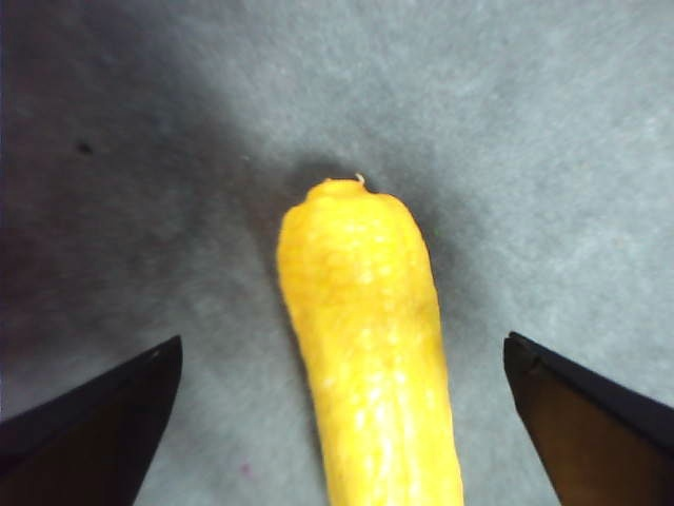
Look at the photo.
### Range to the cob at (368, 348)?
125 mm

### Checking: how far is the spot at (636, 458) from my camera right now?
83 mm

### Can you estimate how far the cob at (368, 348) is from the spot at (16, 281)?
112 mm

